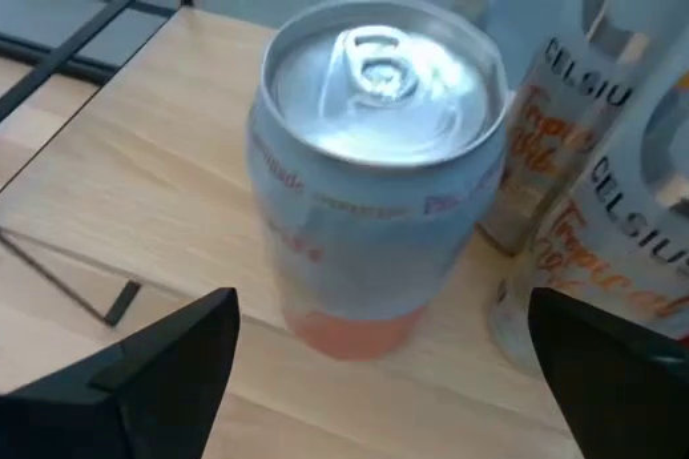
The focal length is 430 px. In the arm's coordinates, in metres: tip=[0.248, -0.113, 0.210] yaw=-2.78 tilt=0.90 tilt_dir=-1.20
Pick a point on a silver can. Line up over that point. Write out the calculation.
Silver can: at (612, 35)
Where the gripper would land: (367, 431)
Offset right in the picture ≈ 0.064 m
Offset up in the picture ≈ 0.073 m
Picture right, in the arm's axes = (cos(yaw), sin(yaw)) = (cos(-2.78), sin(-2.78)) = (-0.935, -0.354)
Picture up, in the arm's axes = (-sin(yaw), cos(yaw)) = (0.354, -0.935)
Move = offset right × picture right + offset up × picture up = 0.064 × (-0.935, -0.354) + 0.073 × (0.354, -0.935) = (-0.034, -0.091) m
Target = tip + move = (0.248, -0.113) + (-0.034, -0.091) = (0.214, -0.204) m
Length of the move = √((-0.034)² + (-0.091)²) = 0.097 m
Lined up to begin with (within 0.02 m)? 0.097 ≥ 0.02, so no
